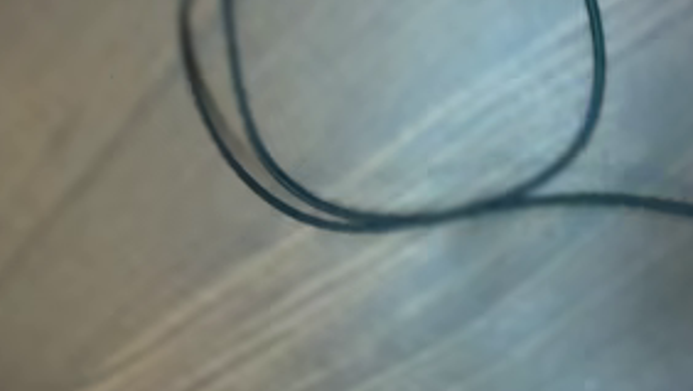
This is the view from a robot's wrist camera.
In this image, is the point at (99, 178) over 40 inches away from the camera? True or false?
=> false
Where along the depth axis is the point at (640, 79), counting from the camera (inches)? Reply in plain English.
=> It's about 14.0 inches away.
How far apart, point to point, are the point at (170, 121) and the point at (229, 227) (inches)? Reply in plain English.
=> About 2.6 inches apart.
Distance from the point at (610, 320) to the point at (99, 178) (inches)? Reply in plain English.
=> Just about 10.5 inches.
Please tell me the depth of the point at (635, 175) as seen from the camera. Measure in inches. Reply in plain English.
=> Roughly 14.1 inches.
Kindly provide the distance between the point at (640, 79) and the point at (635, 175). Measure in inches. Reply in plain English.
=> 1.6 inches or so.
